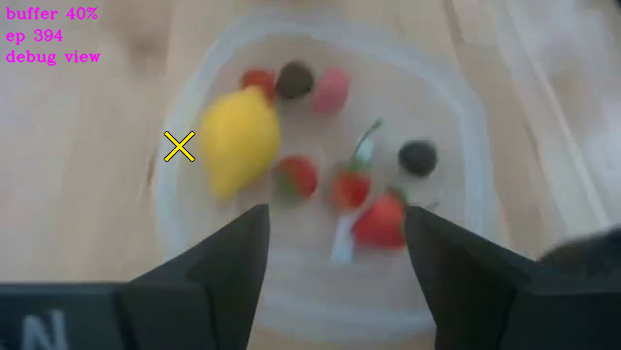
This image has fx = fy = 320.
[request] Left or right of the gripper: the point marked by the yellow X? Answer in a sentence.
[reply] Compared with the jaws, the point marked by the yellow X is off to the left.
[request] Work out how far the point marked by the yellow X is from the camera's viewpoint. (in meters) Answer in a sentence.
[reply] The estimated depth of the point marked by the yellow X from the camera is 0.199m.
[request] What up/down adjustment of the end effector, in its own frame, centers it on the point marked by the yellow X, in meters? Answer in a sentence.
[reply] According to the wrist camera, the point marked by the yellow X sits relative to the claw's center line at 0.003m up.
